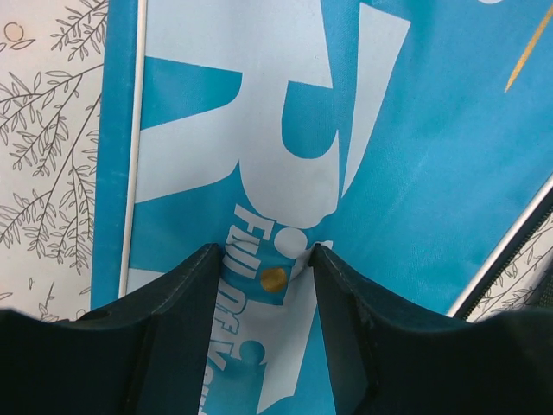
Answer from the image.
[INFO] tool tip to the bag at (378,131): 2.7 inches
